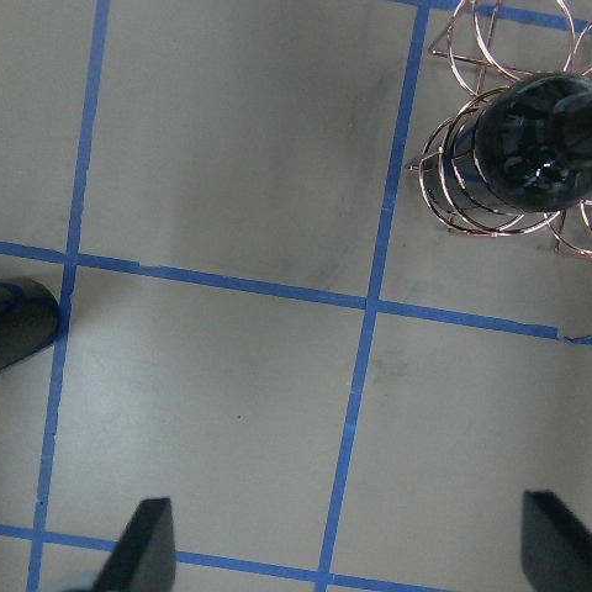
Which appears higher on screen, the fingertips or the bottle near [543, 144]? The bottle near [543, 144].
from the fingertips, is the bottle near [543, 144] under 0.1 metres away No.
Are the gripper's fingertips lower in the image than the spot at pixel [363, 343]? Yes.
